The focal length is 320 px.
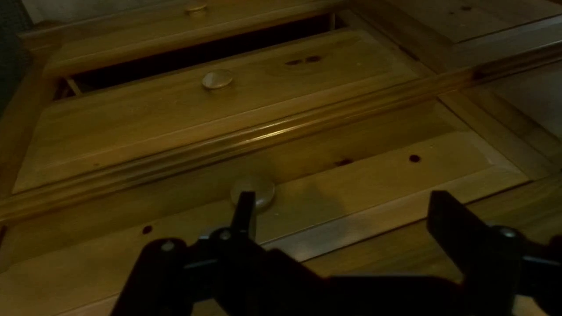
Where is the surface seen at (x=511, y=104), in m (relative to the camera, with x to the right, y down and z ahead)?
(0.277, -0.067, 0.390)

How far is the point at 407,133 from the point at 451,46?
0.742 ft

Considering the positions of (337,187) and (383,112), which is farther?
(383,112)

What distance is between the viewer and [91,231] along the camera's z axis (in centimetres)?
32.8

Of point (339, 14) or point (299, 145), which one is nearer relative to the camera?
point (299, 145)

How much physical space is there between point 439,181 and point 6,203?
45.7cm

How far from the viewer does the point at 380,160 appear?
0.35 m

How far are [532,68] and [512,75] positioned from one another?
3.3cm

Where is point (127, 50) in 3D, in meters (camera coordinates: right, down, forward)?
(-0.257, -0.181, 0.533)

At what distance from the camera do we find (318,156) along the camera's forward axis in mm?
366

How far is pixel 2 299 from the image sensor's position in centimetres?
28.4

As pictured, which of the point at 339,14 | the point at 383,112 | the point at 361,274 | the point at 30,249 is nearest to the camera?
the point at 361,274

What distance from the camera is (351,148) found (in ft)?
1.21

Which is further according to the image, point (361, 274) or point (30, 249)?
point (30, 249)

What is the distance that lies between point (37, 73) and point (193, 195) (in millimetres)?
471

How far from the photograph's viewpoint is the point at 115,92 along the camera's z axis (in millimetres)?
489

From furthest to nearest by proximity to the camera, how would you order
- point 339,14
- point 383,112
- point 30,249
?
1. point 339,14
2. point 383,112
3. point 30,249

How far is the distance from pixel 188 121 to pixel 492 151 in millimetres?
357

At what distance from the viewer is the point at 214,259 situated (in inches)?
4.34

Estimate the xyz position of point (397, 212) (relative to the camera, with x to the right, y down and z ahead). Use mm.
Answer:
(107, 49, 300)

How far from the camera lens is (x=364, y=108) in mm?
407

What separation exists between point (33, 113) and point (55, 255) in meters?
0.28

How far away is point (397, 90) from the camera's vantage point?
1.371 ft
